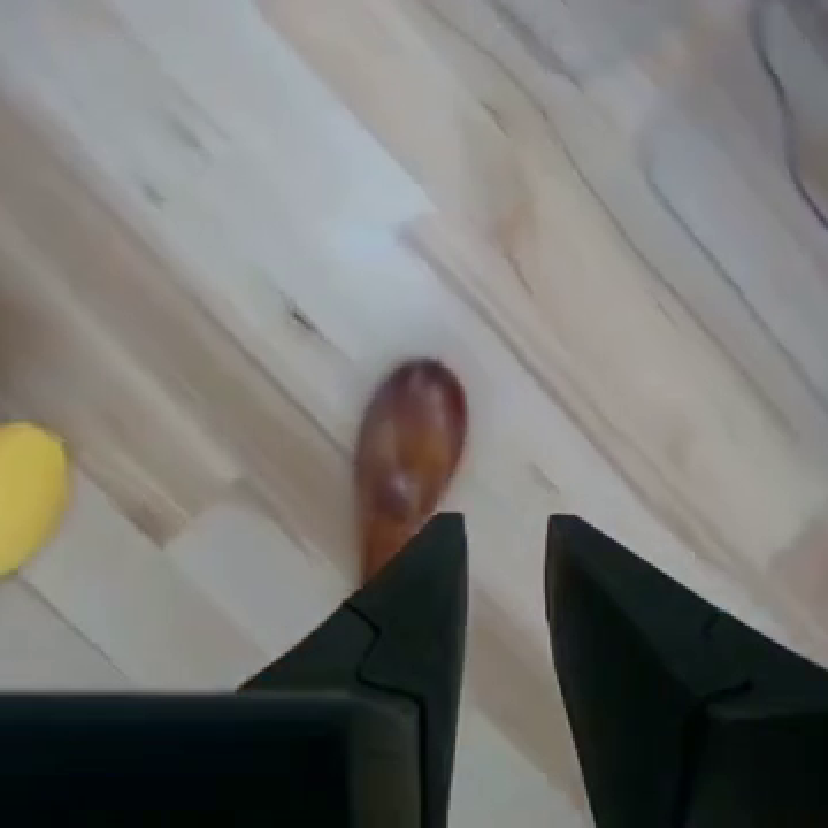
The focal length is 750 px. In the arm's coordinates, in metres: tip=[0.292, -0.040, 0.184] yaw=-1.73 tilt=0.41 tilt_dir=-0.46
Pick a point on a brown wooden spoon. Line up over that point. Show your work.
Brown wooden spoon: pixel (415, 426)
Where the gripper would land: (407, 480)
Gap right in the image ≈ 0.003 m
Gap up in the image ≈ 0.021 m
Image right, in the arm's axes = (cos(yaw), sin(yaw)) = (cos(-1.73), sin(-1.73)) = (-0.159, -0.987)
Image up, in the arm's axes = (-sin(yaw), cos(yaw)) = (0.987, -0.159)
Move = gap right × image right + gap up × image up = 0.003 × (-0.159, -0.987) + 0.021 × (0.987, -0.159) = (0.020, -0.006) m
Goal = tip + move = (0.292, -0.040) + (0.020, -0.006) = (0.312, -0.046) m
Distance to move = √(0.020² + (-0.006)²) = 0.021 m
Lined up already (within 0.02 m)? 0.021 ≥ 0.02, so no
